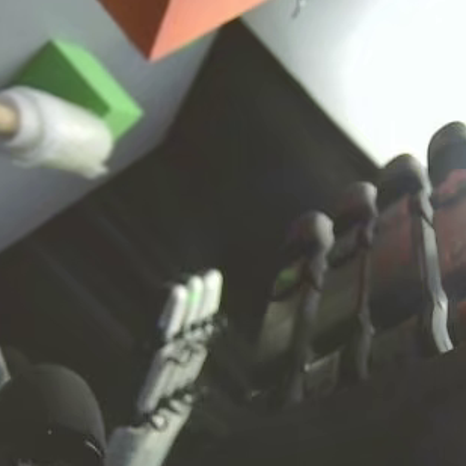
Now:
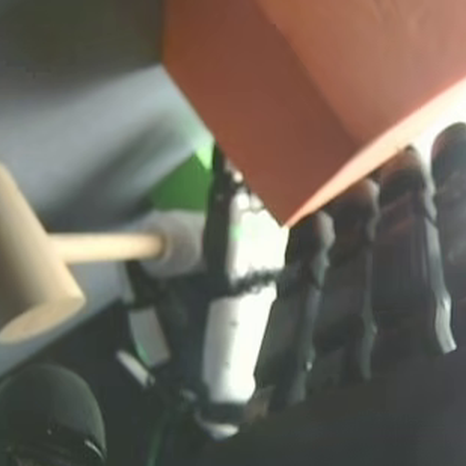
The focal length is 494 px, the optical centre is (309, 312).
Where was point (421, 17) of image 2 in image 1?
out of view
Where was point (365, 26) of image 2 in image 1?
out of view
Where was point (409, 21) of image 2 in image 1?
out of view
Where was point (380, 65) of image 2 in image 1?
out of view
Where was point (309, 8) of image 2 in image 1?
out of view
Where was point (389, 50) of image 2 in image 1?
out of view
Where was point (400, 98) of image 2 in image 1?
out of view
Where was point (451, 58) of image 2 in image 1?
out of view
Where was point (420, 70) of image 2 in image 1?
out of view
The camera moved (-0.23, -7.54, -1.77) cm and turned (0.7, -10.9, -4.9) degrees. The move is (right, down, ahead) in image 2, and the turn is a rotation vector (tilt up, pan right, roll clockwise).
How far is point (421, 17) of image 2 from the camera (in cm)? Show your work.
Match in image 1: out of view, so can't triangulate
Depth: about 17.4 cm
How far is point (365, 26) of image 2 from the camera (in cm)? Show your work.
Match in image 1: out of view, so can't triangulate
Depth: about 16.9 cm
